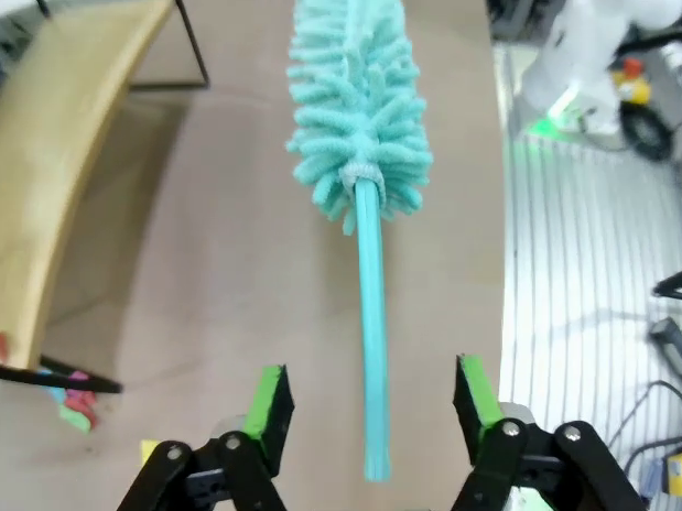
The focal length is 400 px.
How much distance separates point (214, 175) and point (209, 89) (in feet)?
0.467

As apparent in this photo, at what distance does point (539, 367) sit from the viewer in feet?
1.696

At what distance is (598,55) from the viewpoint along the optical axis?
49.9 centimetres

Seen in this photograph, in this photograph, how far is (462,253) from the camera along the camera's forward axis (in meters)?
0.424

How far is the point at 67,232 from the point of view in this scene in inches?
10.63

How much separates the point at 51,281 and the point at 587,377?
2.207 feet

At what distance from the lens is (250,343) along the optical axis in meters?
0.391

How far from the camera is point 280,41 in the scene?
52.7cm

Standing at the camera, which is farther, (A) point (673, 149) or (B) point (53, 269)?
(A) point (673, 149)

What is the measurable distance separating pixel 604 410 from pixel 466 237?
37.4 cm

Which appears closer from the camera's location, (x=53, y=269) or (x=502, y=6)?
(x=53, y=269)

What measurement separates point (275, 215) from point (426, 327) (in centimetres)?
20.2

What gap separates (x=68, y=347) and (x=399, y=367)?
1.233 feet

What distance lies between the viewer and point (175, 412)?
365 mm

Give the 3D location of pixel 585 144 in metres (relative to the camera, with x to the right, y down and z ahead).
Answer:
(0.464, -0.212, 0.644)

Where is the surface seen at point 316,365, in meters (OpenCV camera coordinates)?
(-0.024, 0.108, 0.385)

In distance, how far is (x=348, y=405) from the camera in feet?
1.221

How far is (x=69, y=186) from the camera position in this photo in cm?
26.7

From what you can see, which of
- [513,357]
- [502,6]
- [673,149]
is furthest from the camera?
[502,6]

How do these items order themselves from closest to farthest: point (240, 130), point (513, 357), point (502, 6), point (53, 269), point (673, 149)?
1. point (53, 269)
2. point (240, 130)
3. point (513, 357)
4. point (673, 149)
5. point (502, 6)

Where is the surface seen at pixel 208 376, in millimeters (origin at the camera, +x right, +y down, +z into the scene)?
(-134, 122, 379)

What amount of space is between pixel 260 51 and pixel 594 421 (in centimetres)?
74.1

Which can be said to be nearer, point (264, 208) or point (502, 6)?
point (264, 208)
